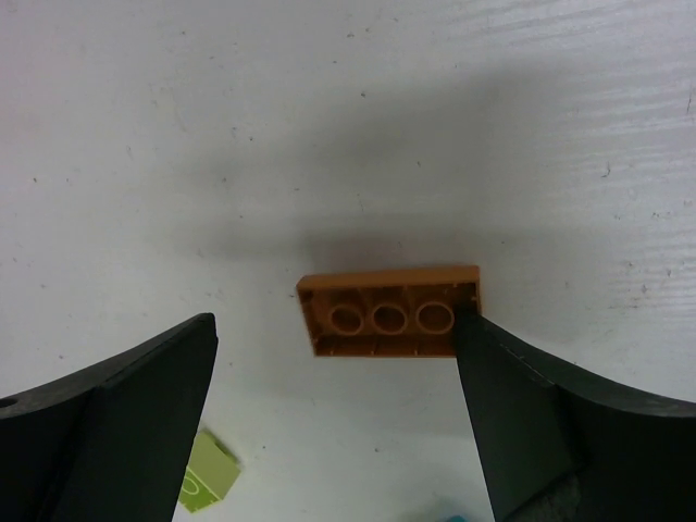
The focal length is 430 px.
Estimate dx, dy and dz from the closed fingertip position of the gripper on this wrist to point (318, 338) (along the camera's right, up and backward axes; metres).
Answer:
(-0.007, -0.010, -0.019)

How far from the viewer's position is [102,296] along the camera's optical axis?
8.62 inches

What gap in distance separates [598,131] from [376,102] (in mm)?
67

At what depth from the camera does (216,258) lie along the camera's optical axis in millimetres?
185

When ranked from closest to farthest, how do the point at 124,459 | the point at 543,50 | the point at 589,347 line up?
the point at 124,459 < the point at 543,50 < the point at 589,347

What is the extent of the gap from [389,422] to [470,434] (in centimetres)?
3.5

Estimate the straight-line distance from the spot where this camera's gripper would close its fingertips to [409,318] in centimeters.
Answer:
2.6

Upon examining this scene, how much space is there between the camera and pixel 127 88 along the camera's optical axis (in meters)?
0.165

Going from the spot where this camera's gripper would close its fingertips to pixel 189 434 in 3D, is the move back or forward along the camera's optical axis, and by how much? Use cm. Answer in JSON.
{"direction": "back", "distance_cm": 2.5}

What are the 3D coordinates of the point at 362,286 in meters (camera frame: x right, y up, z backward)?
(0.004, -0.008, -0.151)

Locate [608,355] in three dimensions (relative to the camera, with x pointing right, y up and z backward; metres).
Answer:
(0.090, -0.032, -0.149)

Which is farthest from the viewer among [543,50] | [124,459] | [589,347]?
[589,347]

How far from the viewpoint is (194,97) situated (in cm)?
15.8

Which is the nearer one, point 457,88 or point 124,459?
point 124,459

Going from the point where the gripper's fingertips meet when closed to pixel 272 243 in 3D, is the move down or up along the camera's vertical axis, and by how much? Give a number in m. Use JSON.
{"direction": "up", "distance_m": 0.028}

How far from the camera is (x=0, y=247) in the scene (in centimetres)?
22.9

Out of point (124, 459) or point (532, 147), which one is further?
point (532, 147)

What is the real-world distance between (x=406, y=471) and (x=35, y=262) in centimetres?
21.8

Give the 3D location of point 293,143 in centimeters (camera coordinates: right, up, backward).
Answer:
(-2.0, 4.3, -15.3)

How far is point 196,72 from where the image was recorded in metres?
0.154

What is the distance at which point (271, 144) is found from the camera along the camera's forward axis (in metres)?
0.156

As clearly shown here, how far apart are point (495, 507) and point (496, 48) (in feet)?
0.410

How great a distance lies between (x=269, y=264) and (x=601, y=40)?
0.439 ft

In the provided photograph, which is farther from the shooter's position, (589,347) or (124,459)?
(589,347)

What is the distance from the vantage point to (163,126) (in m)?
0.167

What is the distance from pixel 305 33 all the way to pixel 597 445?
0.135 meters

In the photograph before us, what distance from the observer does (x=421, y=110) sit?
5.34 inches
